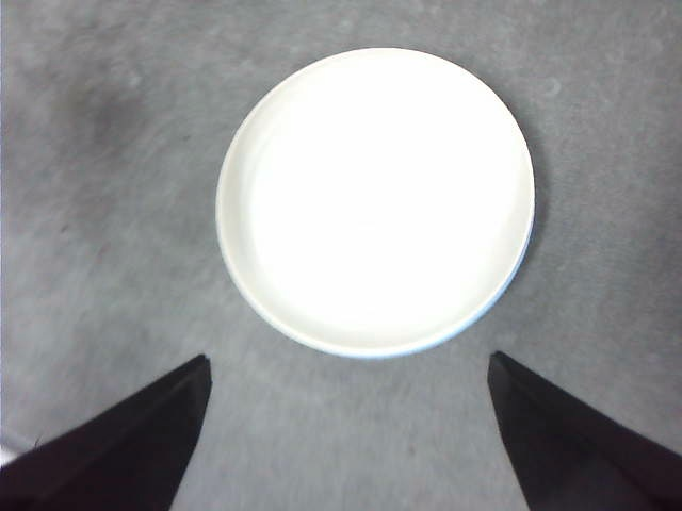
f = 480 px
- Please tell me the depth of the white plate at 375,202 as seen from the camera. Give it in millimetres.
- approximately 334 millimetres
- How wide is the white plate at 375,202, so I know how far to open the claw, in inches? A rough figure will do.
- approximately 8 inches
